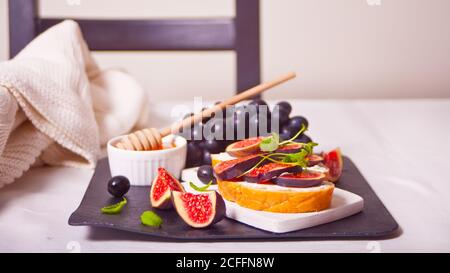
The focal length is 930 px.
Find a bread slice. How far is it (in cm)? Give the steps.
Pixel: (277, 196)
Edges: (219, 192), (330, 200)
Size in pixels = sqrt((330 - 219)^2 + (200 - 192)^2) = 111 px
Physical size ≈ 9.5 cm
Depth = focal length * physical size / size in pixels = 930 * 9.5 / 111 = 79.6 cm
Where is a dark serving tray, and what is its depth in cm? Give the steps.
Pixel: (231, 229)
Edges: (75, 211), (396, 223)
Size in pixels = sqrt((396 - 75)^2 + (223 - 211)^2) = 321 px
Physical size ≈ 27.5 cm
Depth = focal length * physical size / size in pixels = 930 * 27.5 / 321 = 79.7 cm
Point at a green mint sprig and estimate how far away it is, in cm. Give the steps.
Pixel: (287, 157)
Edges: (238, 176), (317, 144)
Size in pixels = sqrt((317 - 238)^2 + (176 - 144)^2) = 85 px
Physical size ≈ 7.6 cm
Depth = focal length * physical size / size in pixels = 930 * 7.6 / 85 = 83.2 cm
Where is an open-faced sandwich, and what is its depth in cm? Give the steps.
Pixel: (277, 175)
Edges: (214, 170), (337, 180)
Size in pixels = sqrt((337 - 214)^2 + (180 - 170)^2) = 123 px
Physical size ≈ 10.9 cm
Depth = focal length * physical size / size in pixels = 930 * 10.9 / 123 = 82.4 cm
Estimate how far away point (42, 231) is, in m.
0.792
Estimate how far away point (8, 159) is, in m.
0.932
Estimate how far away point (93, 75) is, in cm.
122.4
